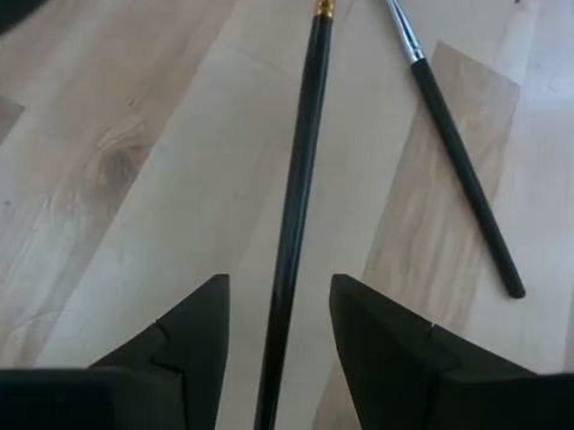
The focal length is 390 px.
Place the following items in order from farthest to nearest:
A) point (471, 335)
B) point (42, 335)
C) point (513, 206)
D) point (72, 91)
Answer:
1. point (513, 206)
2. point (471, 335)
3. point (72, 91)
4. point (42, 335)

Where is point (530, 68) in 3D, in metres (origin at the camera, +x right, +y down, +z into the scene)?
(0.117, -0.071, 0.198)

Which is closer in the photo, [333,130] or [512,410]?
[512,410]

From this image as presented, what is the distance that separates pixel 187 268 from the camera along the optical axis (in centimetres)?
12.7

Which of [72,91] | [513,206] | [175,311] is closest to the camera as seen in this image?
[175,311]

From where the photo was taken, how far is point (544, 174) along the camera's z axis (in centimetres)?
18.3

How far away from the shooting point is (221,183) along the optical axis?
138mm

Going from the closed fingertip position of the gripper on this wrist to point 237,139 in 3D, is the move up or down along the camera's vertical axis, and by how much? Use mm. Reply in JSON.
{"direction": "up", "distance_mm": 48}

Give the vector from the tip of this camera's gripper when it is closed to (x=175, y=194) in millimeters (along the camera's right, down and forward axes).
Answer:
(-39, -27, 22)

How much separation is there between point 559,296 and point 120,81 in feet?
0.635

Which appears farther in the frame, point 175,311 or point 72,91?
point 72,91

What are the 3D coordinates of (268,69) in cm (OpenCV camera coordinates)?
(-0.8, -5.8, 15.5)

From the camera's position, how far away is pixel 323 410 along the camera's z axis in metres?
0.129

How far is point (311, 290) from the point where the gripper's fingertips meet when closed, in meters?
0.030

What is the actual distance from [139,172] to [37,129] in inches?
1.44

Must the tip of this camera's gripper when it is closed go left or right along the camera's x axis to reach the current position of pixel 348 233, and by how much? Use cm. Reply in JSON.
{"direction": "right", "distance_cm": 2.2}

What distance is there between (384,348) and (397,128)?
0.368 ft

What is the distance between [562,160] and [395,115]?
0.279 ft

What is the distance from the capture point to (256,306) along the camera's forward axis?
0.428ft

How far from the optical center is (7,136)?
0.120 metres

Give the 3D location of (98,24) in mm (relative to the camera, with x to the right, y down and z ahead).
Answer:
(-71, -71, 139)

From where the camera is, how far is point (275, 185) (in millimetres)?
144

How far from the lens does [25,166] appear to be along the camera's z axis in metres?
0.119

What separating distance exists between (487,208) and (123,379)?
0.537 feet

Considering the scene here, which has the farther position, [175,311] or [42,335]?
[42,335]

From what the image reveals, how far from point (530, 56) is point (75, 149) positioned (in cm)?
21.1

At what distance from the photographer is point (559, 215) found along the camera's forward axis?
0.179 meters
